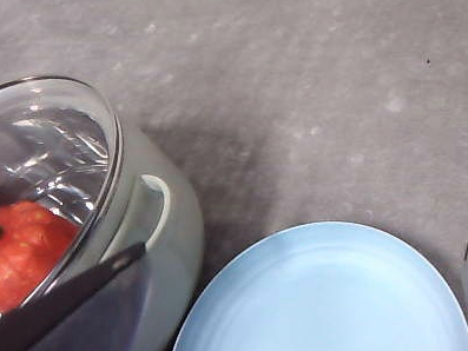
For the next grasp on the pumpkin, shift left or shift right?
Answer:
left
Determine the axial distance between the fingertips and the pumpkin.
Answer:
19.7 centimetres
